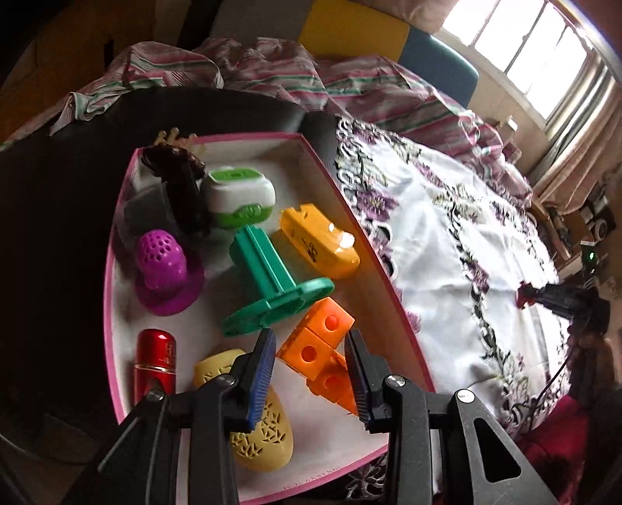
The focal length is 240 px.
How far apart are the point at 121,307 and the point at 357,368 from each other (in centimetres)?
15.4

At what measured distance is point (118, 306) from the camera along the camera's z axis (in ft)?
0.40

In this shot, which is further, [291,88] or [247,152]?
[291,88]

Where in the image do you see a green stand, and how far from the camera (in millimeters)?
(272, 288), 134 millimeters

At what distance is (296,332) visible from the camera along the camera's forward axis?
122mm

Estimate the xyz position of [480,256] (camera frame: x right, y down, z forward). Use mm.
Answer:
(269, -24, 305)

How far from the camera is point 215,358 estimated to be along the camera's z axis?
0.388ft

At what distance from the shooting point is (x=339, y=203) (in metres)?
0.20

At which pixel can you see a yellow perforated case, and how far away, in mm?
(261, 431), 100 mm

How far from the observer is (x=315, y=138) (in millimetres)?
316

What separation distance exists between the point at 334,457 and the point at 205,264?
6.52 inches

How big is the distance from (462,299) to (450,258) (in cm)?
5.9

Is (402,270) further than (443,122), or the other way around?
(443,122)

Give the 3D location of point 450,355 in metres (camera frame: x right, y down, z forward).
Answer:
(0.134, 0.079, 0.188)

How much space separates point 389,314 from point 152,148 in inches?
9.08

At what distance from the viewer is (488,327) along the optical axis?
0.23 m

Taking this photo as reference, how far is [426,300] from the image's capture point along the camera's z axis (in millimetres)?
215

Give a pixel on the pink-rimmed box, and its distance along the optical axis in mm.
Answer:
(117,249), 133 mm

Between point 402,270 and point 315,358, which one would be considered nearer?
point 315,358

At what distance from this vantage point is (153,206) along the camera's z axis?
0.13 metres
